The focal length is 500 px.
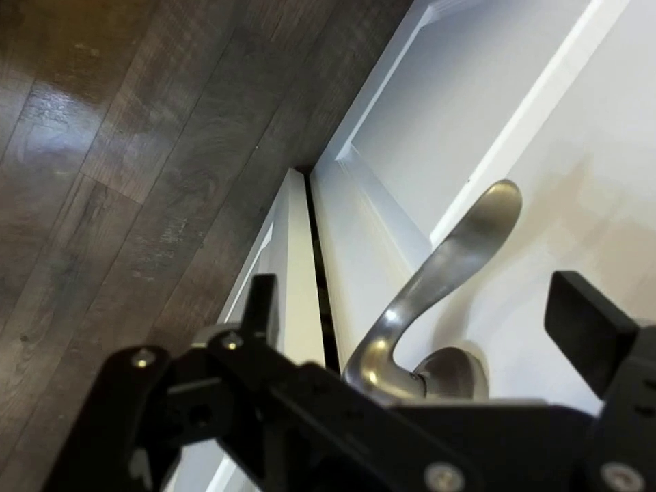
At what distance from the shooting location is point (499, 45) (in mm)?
438

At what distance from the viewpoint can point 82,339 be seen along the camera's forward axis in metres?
1.232

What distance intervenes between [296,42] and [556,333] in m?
1.015

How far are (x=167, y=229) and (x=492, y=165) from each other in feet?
3.150

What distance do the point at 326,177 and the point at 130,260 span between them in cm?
56.2

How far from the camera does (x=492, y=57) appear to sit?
17.38 inches

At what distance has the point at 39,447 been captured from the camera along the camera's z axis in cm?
131.8

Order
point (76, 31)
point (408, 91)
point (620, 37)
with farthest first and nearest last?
1. point (76, 31)
2. point (408, 91)
3. point (620, 37)

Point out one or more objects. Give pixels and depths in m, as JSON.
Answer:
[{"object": "lever handle", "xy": [430, 283], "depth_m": 0.215}]

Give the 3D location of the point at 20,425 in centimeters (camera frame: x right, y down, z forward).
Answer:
(-79.7, 46.6, 129.3)

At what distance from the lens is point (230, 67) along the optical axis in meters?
1.061

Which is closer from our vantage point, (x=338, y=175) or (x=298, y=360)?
(x=298, y=360)

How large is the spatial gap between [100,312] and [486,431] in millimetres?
1271

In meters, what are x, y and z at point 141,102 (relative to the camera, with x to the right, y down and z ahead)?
(-0.399, -0.308, 1.071)

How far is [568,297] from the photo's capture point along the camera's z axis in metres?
0.150

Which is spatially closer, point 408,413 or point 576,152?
point 408,413

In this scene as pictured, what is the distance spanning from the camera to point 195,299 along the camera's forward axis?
1.220 meters

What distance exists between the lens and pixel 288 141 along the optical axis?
1.118 m
